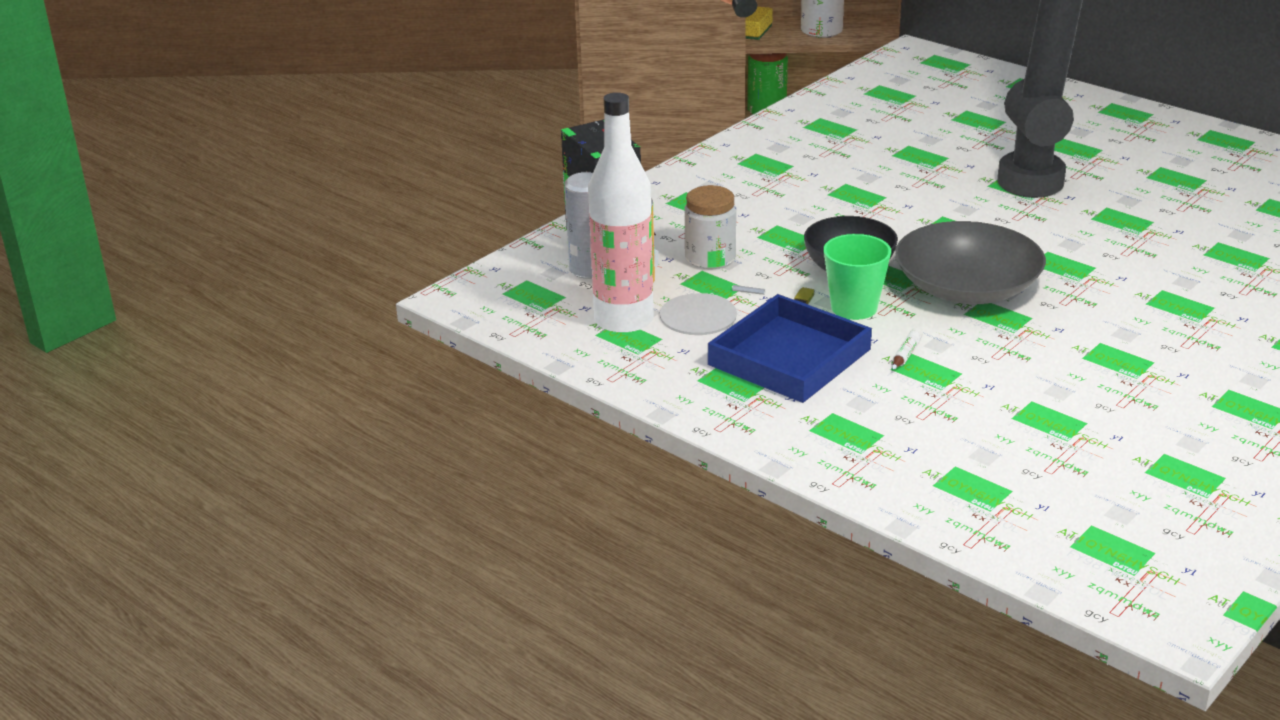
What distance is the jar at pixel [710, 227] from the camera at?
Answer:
2.16 meters.
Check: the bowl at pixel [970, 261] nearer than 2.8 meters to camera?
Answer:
Yep.
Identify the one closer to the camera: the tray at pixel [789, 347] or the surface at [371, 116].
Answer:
The tray at pixel [789, 347].
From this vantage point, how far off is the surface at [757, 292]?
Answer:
2.14 meters.
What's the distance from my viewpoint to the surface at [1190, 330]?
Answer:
2.04 meters.
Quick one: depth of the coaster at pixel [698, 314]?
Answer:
2.10 meters.
